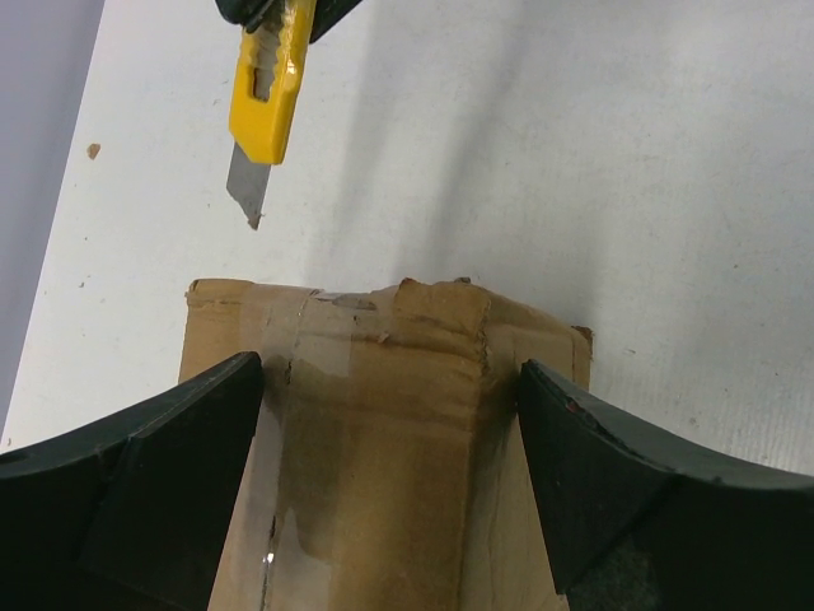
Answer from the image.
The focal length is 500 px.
Would turning the camera left swing it away from or toward the yellow utility knife @ (270,89)? Answer in JSON.
Answer:
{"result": "toward"}
Seen through the front of a slide of this image, which side holds the yellow utility knife @ (270,89), right or left? Answer in JSON.
Answer:
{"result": "left"}
After rotating the image 180 degrees, would the yellow utility knife @ (270,89) be shown higher than the blade @ (246,191)? Answer in JSON.
Answer:
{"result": "no"}
If I rotate the picture 270 degrees clockwise, is the gripper below or above the blade @ (246,191)? Answer in JSON.
Answer:
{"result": "above"}
If the blade @ (246,191) were moved to the opposite side of the gripper, would it then be to the left of the gripper from the camera's view? Answer in JSON.
Answer:
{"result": "no"}
